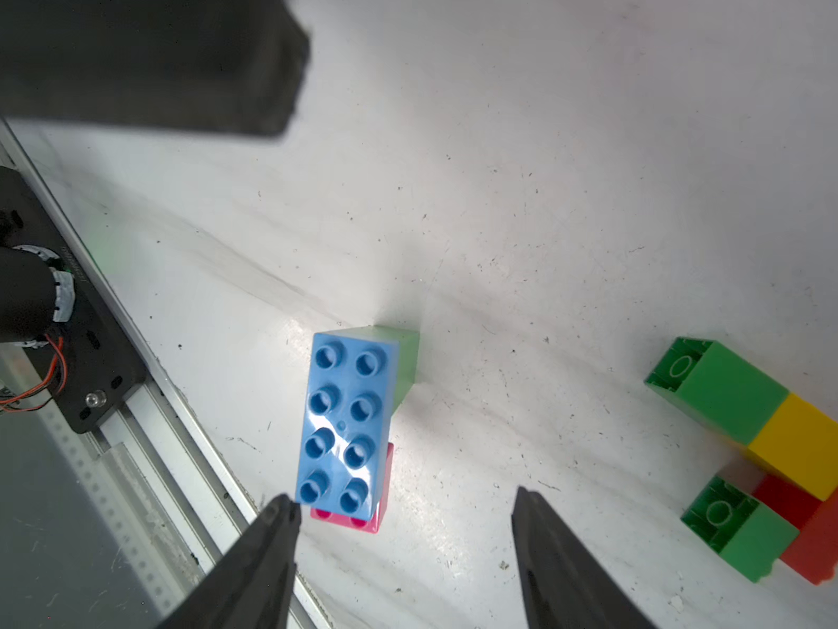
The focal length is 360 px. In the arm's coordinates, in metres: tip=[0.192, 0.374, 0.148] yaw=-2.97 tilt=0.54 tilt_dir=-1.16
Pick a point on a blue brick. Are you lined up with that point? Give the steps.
Blue brick: pixel (363, 363)
Going straight down, the gripper lands at: (437, 412)
Error right in the image ≈ -0.022 m
Error up in the image ≈ 0.034 m
Image right, in the arm's axes = (cos(yaw), sin(yaw)) = (cos(-2.97), sin(-2.97)) = (-0.985, -0.171)
Image up, in the arm's axes = (-sin(yaw), cos(yaw)) = (0.171, -0.985)
Move = error right × image right + error up × image up = -0.022 × (-0.985, -0.171) + 0.034 × (0.171, -0.985) = (0.027, -0.030) m
New position = tip + move = (0.192, 0.374) + (0.027, -0.030) = (0.219, 0.344) m
Length of the move = √(0.027² + (-0.030)²) = 0.040 m
Lined up (within 0.02 m)? 0.040 ≥ 0.02, so no
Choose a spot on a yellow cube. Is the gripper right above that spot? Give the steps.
Yellow cube: pixel (803, 447)
Going straight down, the gripper lands at: (437, 412)
Error right in the image ≈ 0.175 m
Error up in the image ≈ -0.003 m
Image right, in the arm's axes = (cos(yaw), sin(yaw)) = (cos(-2.97), sin(-2.97)) = (-0.985, -0.171)
Image up, in the arm's axes = (-sin(yaw), cos(yaw)) = (0.171, -0.985)
Move = error right × image right + error up × image up = 0.175 × (-0.985, -0.171) + (-0.003) × (0.171, -0.985) = (-0.173, -0.027) m
New position = tip + move = (0.192, 0.374) + (-0.173, -0.027) = (0.019, 0.347) m
Length of the move = √((-0.173)² + (-0.027)²) = 0.175 m
Lined up (within 0.02 m)? 0.175 ≥ 0.02, so no
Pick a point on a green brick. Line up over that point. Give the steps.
Green brick: pixel (704, 379)
Going straight down, the gripper lands at: (437, 412)
Error right in the image ≈ 0.133 m
Error up in the image ≈ 0.026 m
Image right, in the arm's axes = (cos(yaw), sin(yaw)) = (cos(-2.97), sin(-2.97)) = (-0.985, -0.171)
Image up, in the arm's axes = (-sin(yaw), cos(yaw)) = (0.171, -0.985)
Move = error right × image right + error up × image up = 0.133 × (-0.985, -0.171) + 0.026 × (0.171, -0.985) = (-0.127, -0.048) m
New position = tip + move = (0.192, 0.374) + (-0.127, -0.048) = (0.065, 0.326) m
Length of the move = √((-0.127)² + (-0.048)²) = 0.136 m
Lined up before moving (within 0.02 m)? 0.136 ≥ 0.02, so no
